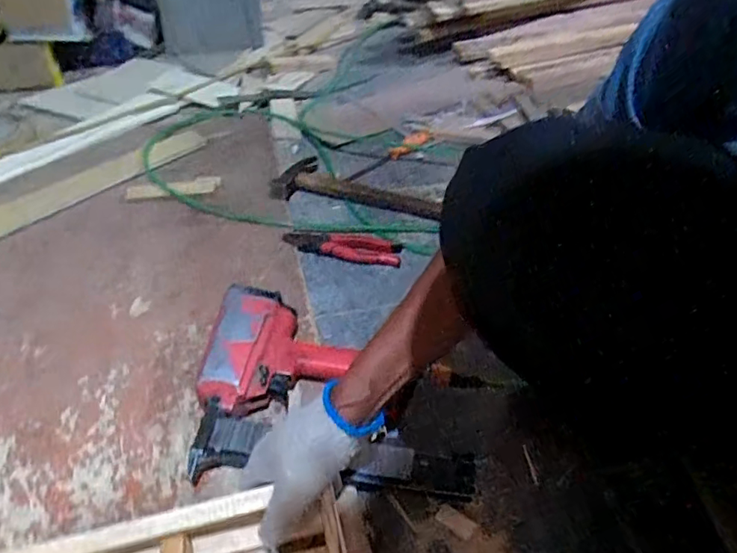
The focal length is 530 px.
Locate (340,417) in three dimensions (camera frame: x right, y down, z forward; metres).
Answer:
(-0.023, 0.115, 0.431)

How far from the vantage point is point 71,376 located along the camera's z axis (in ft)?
2.229

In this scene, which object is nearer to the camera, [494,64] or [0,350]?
[0,350]

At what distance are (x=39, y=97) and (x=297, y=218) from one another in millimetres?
853

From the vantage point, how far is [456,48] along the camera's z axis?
1.405m

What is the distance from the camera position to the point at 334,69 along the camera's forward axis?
1.390 m

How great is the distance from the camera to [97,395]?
2.109 feet

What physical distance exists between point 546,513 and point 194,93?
1135 millimetres

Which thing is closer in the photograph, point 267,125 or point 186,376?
point 186,376

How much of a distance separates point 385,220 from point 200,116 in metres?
0.559

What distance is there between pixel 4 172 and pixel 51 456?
704 mm

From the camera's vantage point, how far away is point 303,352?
0.627 metres

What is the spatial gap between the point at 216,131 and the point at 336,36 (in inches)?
24.82

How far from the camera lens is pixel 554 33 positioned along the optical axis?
1442 mm

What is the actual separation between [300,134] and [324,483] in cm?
84.5

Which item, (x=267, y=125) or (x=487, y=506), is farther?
(x=267, y=125)

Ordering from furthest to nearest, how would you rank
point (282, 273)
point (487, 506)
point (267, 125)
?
point (267, 125) → point (282, 273) → point (487, 506)

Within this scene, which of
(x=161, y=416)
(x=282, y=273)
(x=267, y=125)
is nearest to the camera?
(x=161, y=416)

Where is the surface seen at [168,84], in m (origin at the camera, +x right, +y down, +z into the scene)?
(-0.500, -0.479, 1.321)

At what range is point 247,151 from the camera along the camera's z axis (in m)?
1.061

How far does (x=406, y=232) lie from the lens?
88.9cm

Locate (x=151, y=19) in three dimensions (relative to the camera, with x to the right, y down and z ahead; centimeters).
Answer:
(-57.1, -67.5, 138.8)

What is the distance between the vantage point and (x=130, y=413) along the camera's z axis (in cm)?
61.7
